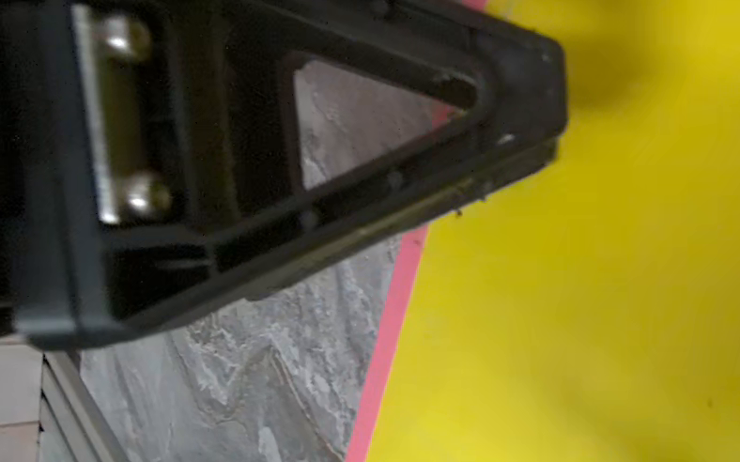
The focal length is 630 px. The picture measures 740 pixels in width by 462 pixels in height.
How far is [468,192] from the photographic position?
108 mm

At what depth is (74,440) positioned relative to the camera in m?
0.495

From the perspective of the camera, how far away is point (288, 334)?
0.246m

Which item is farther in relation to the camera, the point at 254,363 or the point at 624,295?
the point at 254,363

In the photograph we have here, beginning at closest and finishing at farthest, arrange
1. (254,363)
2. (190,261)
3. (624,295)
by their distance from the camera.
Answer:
(190,261)
(624,295)
(254,363)

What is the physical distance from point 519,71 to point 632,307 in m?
0.052

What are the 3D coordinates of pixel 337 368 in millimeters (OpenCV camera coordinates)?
(-9, 43, 217)

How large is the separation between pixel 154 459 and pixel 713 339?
329mm

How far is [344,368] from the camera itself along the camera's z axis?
21.3 centimetres

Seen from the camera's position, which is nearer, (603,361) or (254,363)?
(603,361)

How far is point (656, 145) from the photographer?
4.54 inches

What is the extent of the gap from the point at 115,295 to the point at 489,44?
64 millimetres

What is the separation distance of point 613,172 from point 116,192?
8.7cm

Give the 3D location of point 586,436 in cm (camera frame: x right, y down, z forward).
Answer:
(4.7, 4.2, 12.9)

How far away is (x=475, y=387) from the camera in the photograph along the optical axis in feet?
0.523

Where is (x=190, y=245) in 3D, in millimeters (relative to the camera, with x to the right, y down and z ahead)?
(-24, 2, 100)

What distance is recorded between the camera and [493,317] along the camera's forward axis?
155 mm

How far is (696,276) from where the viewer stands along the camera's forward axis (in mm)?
108

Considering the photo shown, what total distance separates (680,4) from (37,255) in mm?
110

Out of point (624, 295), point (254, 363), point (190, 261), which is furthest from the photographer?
point (254, 363)

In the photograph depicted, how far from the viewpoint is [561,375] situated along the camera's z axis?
0.136 meters

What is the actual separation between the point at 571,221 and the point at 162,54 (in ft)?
0.266
